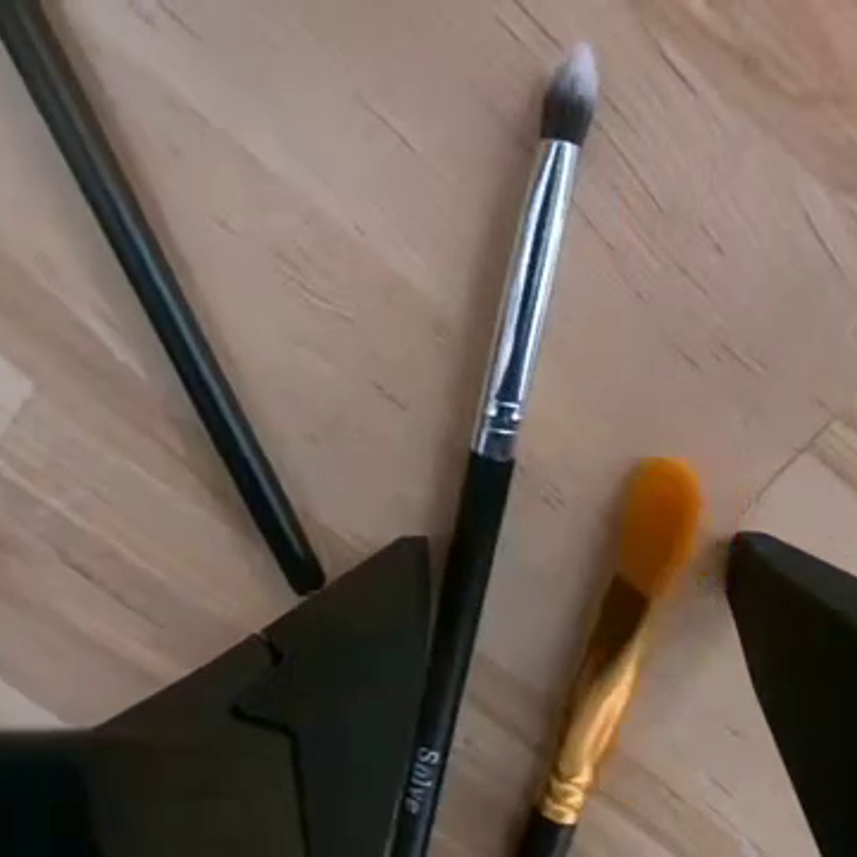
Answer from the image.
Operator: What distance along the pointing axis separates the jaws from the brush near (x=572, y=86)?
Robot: 0.9 centimetres
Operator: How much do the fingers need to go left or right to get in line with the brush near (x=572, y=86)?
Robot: 0.4 centimetres to the left
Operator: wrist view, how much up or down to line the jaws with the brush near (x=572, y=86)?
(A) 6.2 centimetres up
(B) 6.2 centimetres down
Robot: (A)
